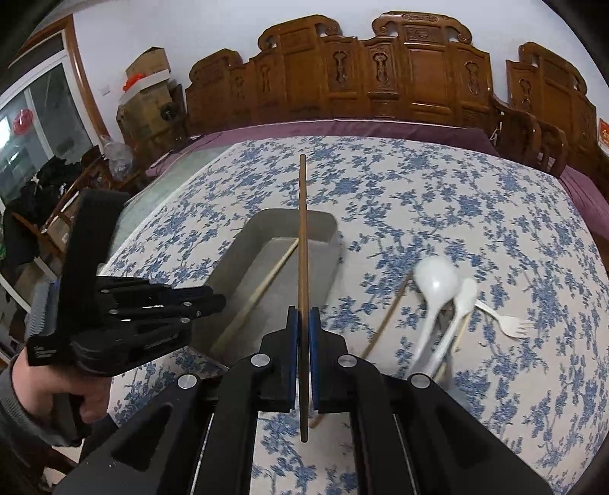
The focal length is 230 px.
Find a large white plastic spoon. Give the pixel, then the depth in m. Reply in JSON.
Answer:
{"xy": [434, 282], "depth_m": 0.210}

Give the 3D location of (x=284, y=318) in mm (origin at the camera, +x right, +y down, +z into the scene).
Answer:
(-21, 71, 262)

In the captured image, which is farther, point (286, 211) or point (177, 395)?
point (286, 211)

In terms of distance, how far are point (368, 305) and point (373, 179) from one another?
0.275 metres

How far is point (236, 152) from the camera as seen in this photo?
683 millimetres

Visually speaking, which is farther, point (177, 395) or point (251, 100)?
point (251, 100)

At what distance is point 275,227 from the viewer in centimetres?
34.1

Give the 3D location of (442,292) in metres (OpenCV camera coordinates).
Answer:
(0.140, 0.035, 0.204)

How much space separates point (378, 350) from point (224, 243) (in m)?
0.288

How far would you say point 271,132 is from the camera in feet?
3.756

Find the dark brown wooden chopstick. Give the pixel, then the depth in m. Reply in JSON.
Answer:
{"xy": [303, 244], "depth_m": 0.146}

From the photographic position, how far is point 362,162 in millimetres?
478

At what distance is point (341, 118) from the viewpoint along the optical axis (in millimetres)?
1119

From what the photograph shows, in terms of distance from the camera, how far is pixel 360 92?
994 millimetres

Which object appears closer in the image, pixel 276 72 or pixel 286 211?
pixel 286 211

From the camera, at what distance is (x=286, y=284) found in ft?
0.964

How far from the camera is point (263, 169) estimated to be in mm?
547

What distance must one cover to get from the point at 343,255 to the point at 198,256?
240 millimetres

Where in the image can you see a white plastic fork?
(506, 324)

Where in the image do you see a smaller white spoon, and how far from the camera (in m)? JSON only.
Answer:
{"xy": [464, 301], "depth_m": 0.200}

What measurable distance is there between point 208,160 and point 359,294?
0.703 m
